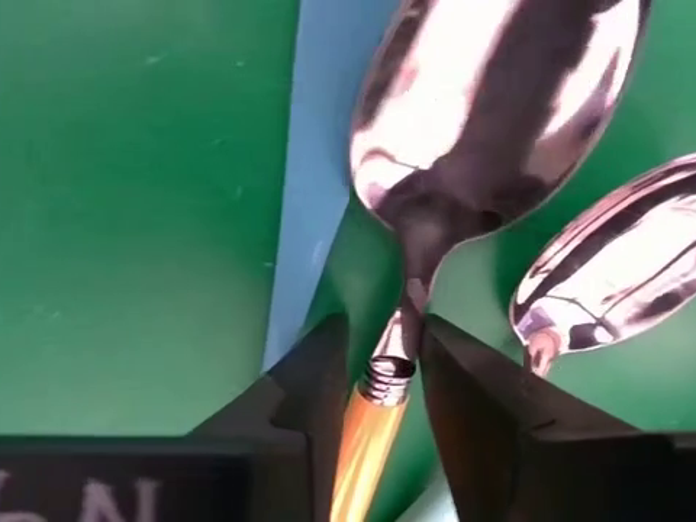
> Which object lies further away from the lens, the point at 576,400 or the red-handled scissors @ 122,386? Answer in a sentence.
I can't tell, because I don't see any red-handled scissors.
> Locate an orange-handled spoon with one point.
495,102
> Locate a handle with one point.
379,399
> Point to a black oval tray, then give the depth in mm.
I can't spot any black oval tray.
